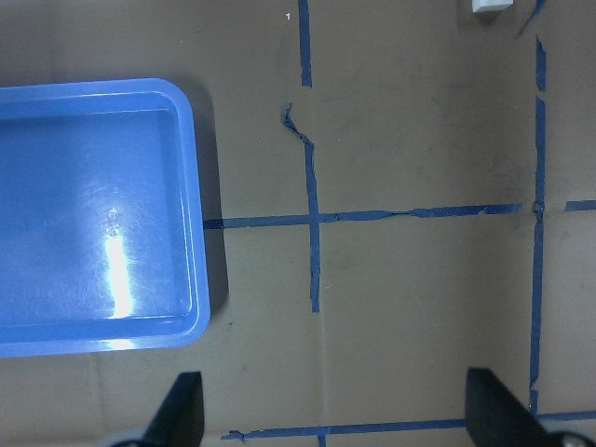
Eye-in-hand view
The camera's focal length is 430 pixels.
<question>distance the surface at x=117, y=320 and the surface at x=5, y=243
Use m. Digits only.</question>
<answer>0.141</answer>
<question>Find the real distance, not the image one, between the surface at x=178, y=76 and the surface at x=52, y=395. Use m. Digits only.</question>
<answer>0.365</answer>
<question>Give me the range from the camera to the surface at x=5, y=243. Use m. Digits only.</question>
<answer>0.448</answer>
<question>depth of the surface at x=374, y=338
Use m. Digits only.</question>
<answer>0.466</answer>
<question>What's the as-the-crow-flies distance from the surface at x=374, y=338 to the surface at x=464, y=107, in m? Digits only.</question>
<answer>0.258</answer>
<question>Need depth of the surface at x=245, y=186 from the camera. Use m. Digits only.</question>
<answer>0.445</answer>
